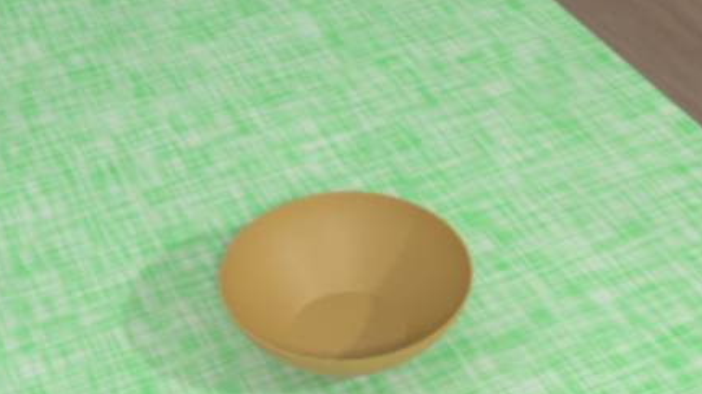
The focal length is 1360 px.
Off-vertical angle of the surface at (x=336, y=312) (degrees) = 90
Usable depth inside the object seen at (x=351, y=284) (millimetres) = 36
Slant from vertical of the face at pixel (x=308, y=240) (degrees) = 38
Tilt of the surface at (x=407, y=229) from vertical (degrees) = 32
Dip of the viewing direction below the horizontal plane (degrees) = 39
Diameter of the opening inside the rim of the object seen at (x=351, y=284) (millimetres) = 105
